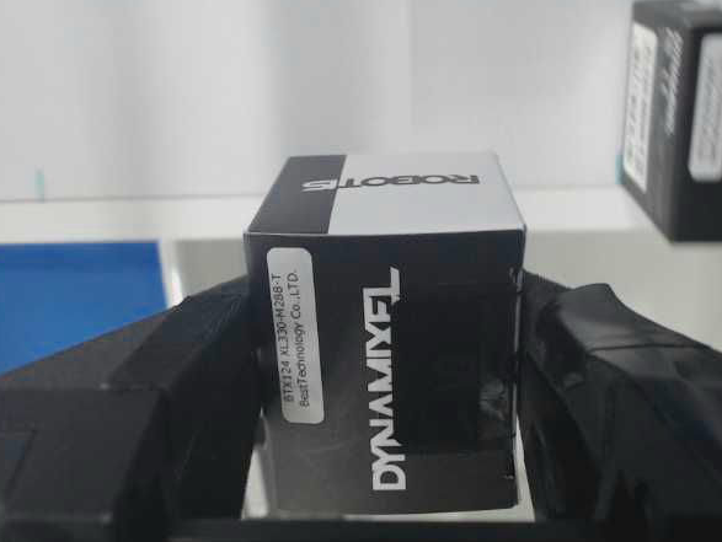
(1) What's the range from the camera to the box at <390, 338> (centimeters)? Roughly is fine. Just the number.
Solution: 14
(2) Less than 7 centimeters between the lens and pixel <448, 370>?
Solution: No
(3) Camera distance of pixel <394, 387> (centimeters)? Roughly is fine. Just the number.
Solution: 14
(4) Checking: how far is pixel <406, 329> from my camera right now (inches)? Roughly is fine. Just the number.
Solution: 5
